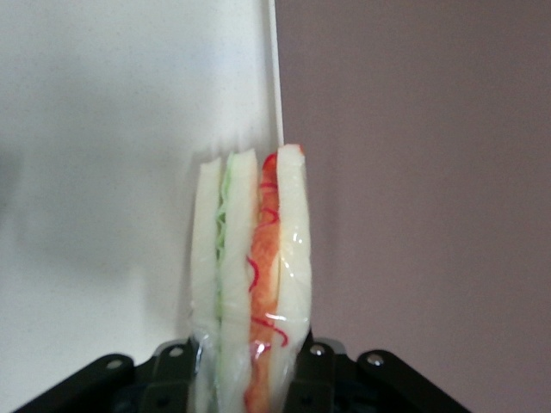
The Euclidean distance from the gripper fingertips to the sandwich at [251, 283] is 2 inches.
